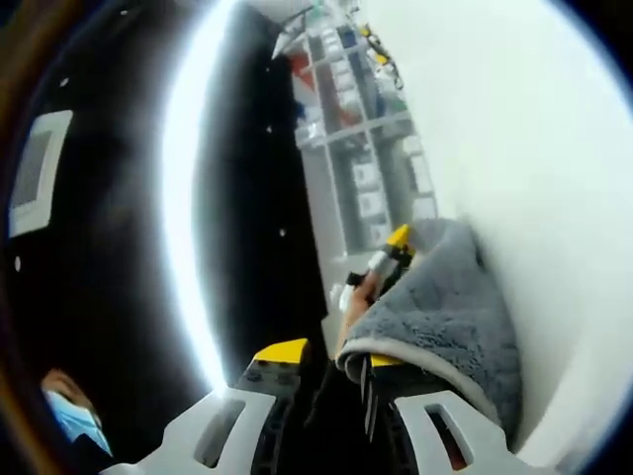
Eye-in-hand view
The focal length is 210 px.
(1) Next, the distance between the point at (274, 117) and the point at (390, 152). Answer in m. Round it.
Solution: Looks like 1.92 metres.
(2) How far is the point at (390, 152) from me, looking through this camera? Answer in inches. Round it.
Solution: 104 inches or so.
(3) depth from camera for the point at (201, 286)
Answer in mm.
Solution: About 1666 millimetres.
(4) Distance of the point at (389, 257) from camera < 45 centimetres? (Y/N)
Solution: Y
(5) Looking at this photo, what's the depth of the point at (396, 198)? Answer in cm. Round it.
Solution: Estimated at 269 centimetres.
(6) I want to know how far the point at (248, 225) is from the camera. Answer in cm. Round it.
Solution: Roughly 232 centimetres from the viewpoint.
